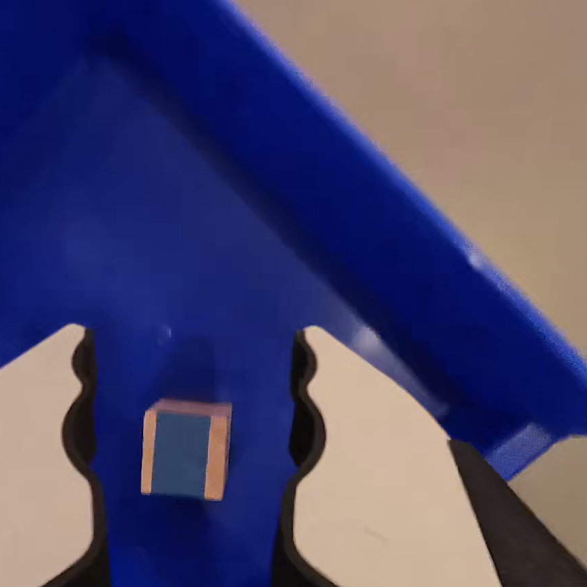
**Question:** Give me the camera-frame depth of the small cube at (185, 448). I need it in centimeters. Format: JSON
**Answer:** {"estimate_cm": 23.8}

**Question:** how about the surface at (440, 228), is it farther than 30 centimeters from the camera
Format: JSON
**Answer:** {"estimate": false}

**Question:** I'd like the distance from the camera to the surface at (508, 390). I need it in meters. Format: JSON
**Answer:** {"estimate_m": 0.237}

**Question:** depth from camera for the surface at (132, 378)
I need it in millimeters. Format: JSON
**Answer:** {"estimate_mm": 277}

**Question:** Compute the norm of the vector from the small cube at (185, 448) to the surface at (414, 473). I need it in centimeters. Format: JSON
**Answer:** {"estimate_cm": 17.1}

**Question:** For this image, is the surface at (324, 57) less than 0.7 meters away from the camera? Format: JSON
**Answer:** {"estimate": true}

